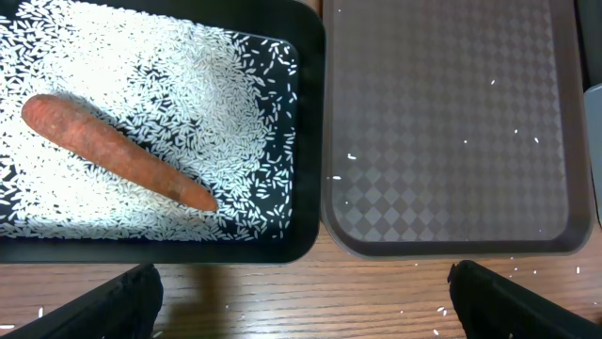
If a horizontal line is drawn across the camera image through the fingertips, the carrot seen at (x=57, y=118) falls above it.
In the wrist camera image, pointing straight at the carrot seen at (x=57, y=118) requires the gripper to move up.
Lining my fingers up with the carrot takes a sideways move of 146 mm to the left.
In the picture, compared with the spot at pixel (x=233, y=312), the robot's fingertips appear higher.
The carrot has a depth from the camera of 181 mm.
